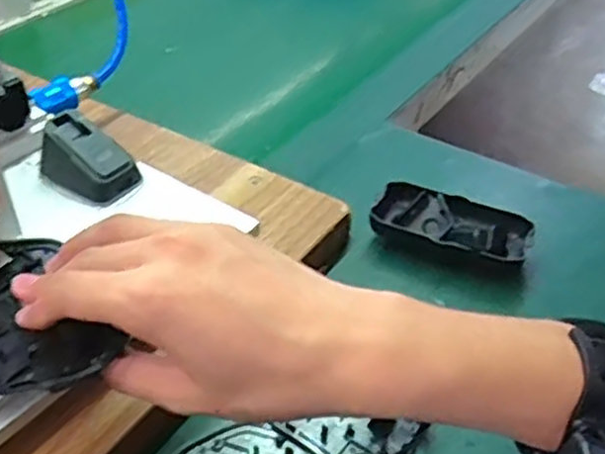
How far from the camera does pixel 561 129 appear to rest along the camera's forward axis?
1242 mm

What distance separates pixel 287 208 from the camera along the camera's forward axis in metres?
0.509

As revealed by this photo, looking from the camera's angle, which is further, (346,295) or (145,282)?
(346,295)

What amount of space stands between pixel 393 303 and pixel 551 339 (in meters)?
0.072

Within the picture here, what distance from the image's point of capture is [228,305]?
28.9cm

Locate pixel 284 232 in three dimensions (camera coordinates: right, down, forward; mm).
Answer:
(-12, 4, 493)

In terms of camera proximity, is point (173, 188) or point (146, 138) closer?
point (173, 188)

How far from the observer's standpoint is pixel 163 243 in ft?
0.977

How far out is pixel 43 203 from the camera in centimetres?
48.7

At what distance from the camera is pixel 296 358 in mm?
290

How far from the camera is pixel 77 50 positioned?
854 mm

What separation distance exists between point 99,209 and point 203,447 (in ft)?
0.575

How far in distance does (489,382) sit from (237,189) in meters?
0.280

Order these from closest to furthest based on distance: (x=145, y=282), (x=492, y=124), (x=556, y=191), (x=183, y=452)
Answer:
(x=145, y=282)
(x=183, y=452)
(x=556, y=191)
(x=492, y=124)

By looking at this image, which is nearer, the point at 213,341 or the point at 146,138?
the point at 213,341

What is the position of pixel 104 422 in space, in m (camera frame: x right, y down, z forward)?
(-0.101, 0.099, 0.371)

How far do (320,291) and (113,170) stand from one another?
0.724ft

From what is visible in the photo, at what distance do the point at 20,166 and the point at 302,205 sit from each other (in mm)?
202

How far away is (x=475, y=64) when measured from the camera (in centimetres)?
78.7

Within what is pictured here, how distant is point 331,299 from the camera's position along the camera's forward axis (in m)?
0.311

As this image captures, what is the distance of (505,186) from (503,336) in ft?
0.966

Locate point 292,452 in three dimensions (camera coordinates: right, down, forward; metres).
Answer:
(-0.006, 0.121, 0.393)

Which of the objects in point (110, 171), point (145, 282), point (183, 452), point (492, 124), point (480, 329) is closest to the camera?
point (145, 282)
